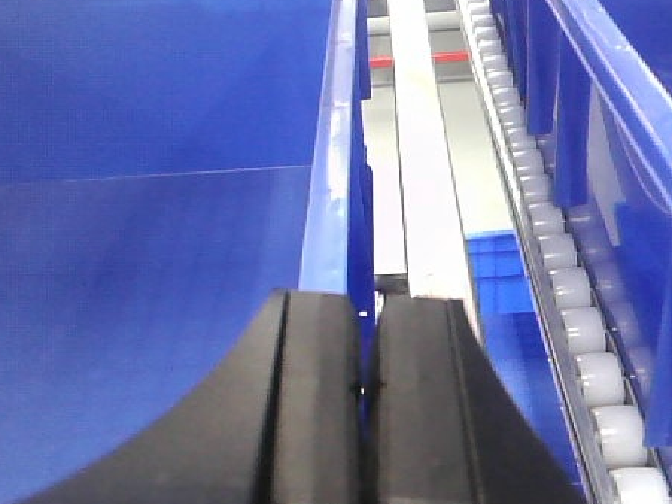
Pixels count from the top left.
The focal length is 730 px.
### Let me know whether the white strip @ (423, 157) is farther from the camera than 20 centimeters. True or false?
True

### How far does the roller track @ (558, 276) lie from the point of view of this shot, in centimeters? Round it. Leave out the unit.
48

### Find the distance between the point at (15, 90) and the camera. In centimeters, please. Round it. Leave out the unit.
54

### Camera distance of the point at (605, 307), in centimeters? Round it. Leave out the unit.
44

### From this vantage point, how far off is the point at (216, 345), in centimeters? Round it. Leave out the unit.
44

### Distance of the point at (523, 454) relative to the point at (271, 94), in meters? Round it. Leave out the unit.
0.47

